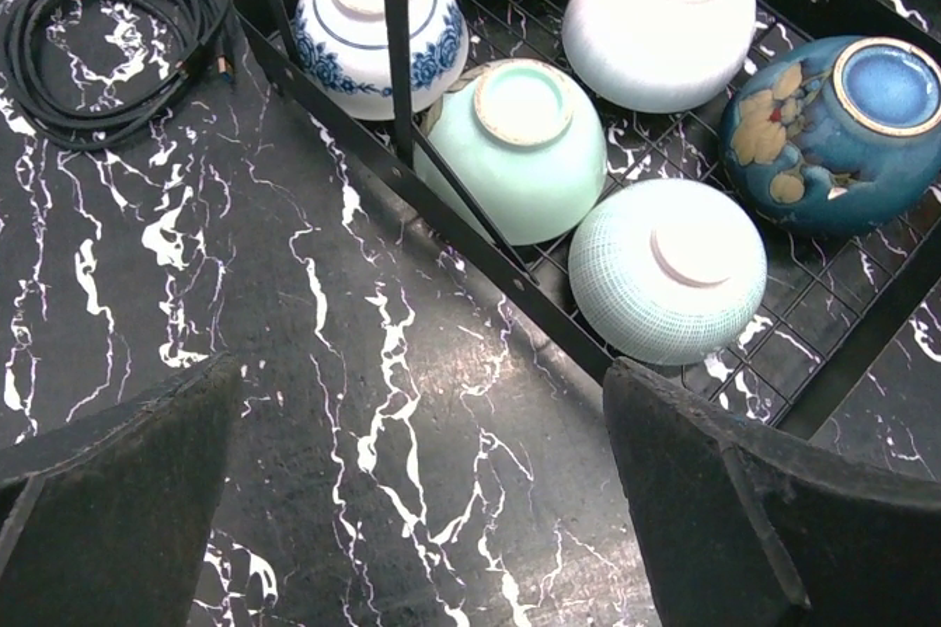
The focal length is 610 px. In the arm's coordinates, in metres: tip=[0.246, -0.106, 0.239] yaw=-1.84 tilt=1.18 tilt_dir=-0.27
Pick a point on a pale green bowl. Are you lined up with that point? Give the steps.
Pale green bowl: pixel (513, 128)
Where the gripper would land, going straight down: (425, 436)
Error right in the picture ~ 0.047 m
Error up in the picture ~ 0.152 m
Picture right, in the arm's axes = (cos(yaw), sin(yaw)) = (cos(-1.84), sin(-1.84)) = (-0.266, -0.964)
Picture up, in the arm's axes = (-sin(yaw), cos(yaw)) = (0.964, -0.266)
Move = error right * picture right + error up * picture up = 0.047 * (-0.266, -0.964) + 0.152 * (0.964, -0.266) = (0.134, -0.086) m
Target = tip + move = (0.246, -0.106) + (0.134, -0.086) = (0.380, -0.192) m
Distance to move = sqrt(0.134**2 + (-0.086)**2) = 0.159 m
Lined up (within 0.02 m)? 0.159 >= 0.02, so no
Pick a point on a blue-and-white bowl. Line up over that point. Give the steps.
Blue-and-white bowl: pixel (340, 30)
Where the gripper would land, going straight down: (425, 436)
Error right in the picture ~ -0.050 m
Error up in the picture ~ 0.228 m
Picture right, in the arm's axes = (cos(yaw), sin(yaw)) = (cos(-1.84), sin(-1.84)) = (-0.266, -0.964)
Picture up, in the arm's axes = (-sin(yaw), cos(yaw)) = (0.964, -0.266)
Move = error right * picture right + error up * picture up = -0.050 * (-0.266, -0.964) + 0.228 * (0.964, -0.266) = (0.233, -0.012) m
Target = tip + move = (0.246, -0.106) + (0.233, -0.012) = (0.479, -0.118) m
Distance to move = sqrt(0.233**2 + (-0.012)**2) = 0.233 m
Already lined up (within 0.02 m)? 0.233 >= 0.02, so no
